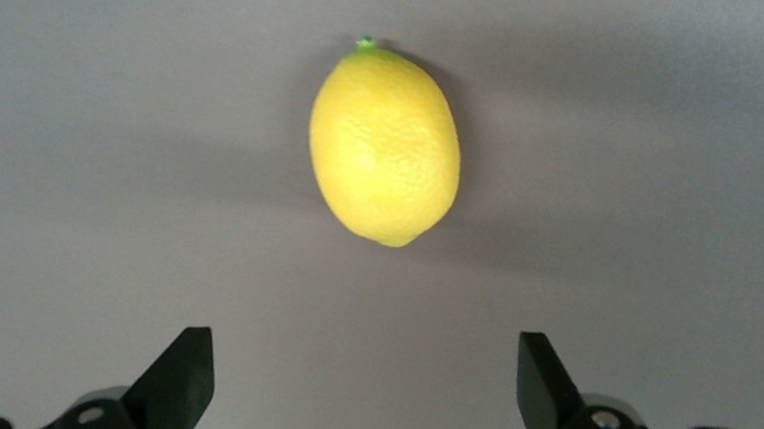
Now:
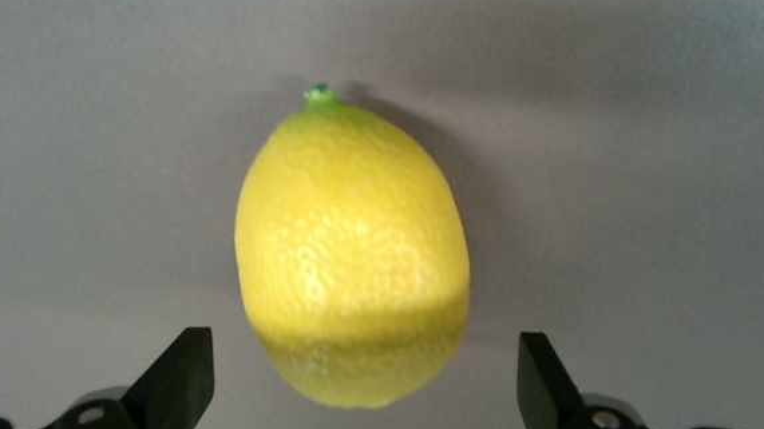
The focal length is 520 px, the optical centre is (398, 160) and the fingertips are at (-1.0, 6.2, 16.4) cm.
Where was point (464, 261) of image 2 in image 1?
[456, 147]
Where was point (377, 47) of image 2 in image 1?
[403, 16]
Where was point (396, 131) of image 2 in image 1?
[416, 67]
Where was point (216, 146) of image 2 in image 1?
[293, 82]
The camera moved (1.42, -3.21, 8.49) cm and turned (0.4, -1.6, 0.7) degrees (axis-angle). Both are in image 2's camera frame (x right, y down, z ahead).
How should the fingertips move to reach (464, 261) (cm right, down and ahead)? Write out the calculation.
Match in image 1: (456, 147)
Lens distortion: small
Without the rotation = (456, 147) rotated by (-0.4, 1.6, -0.7) degrees = (471, 150)
Disparity in y = 150 - 261 = -111 px
Pixels from centre = 150 - 160 = -10 px
Depth = (focal length · move down - pixels from centre · move ahead) / disparity = (520 · (-3.21) - (-10) · 8.49) / (-111) = (-1669.2 - (-84.9)) / (-111) = -1584.3 / (-111) = 14.3 cm
Right of the camera = (x - centre x) · depth / focal length = (464 - 398) · 14.3 / 520 = 1.8 cm
Down from the camera = (y - centre y) · depth / focal length = (261 - 160) · 14.3 / 520 = 2.8 cm
Offset = (right, down, depth) - fingertips = (1.8, 2.8, 14.3) - (-1.0, 6.2, 16.4) = (2.8, -3.4, -2.1) cm
If I closed now, would that point be between the fingertips? no
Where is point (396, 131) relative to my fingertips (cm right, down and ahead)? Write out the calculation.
Match in image 1: (416, 67)
Lens distortion: small
Without the rotation = (416, 67) rotated by (-0.4, 1.6, -0.7) degrees = (429, 70)
Disparity in y = 70 - 131 = -61 px
Pixels from centre = 70 - 160 = -90 px
Depth = (focal length · move down - pixels from centre · move ahead) / disparity = (520 · (-3.21) - (-90) · 8.49) / (-61) = (-1669.2 - (-764.1)) / (-61) = -905.1 / (-61) = 14.8 cm
Right of the camera = (x - centre x) · depth / focal length = (396 - 398) · 14.8 / 520 = -0.1 cm
Down from the camera = (y - centre y) · depth / focal length = (131 - 160) · 14.8 / 520 = -0.8 cm
Offset = (right, down, depth) - fingertips = (-0.1, -0.8, 14.8) - (-1.0, 6.2, 16.4) = (0.9, -7.0, -1.6) cm
If I closed now, would that point be between the fingertips? no
